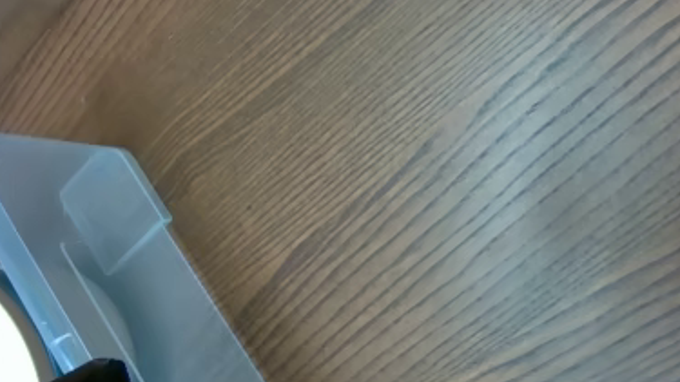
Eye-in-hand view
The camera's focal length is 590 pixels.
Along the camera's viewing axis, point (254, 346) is 0.404 m out.
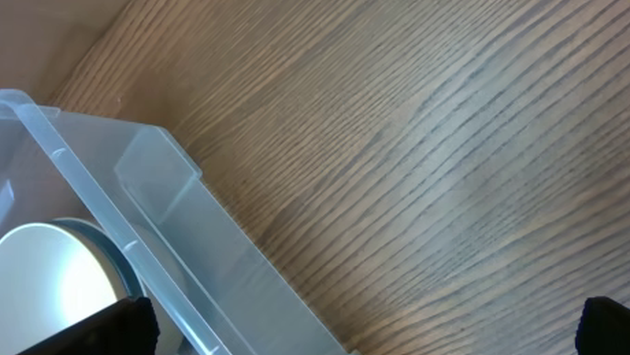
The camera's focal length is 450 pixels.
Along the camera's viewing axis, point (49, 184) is 0.403 m out.
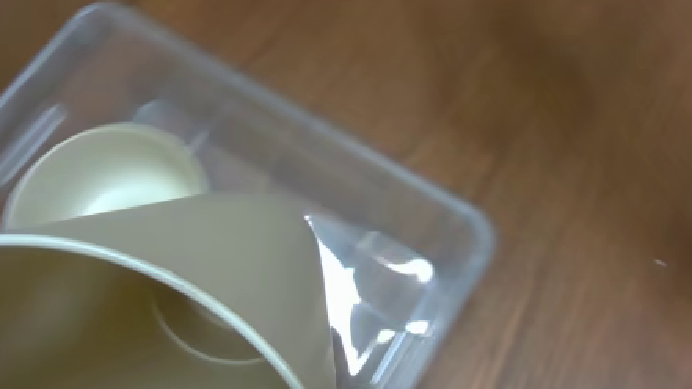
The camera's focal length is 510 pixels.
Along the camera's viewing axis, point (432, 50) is 0.570 m out.
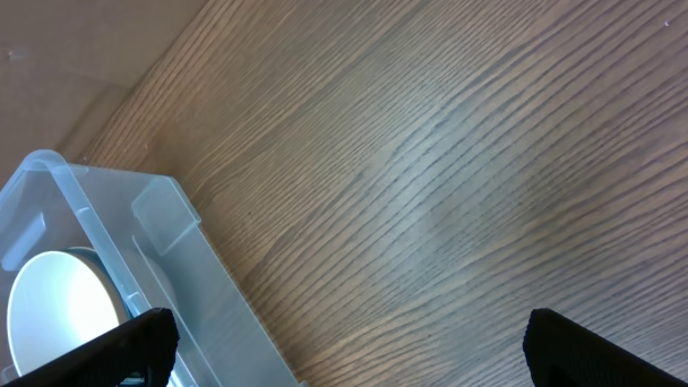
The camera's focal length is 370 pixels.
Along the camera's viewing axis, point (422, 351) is 0.331 m out.
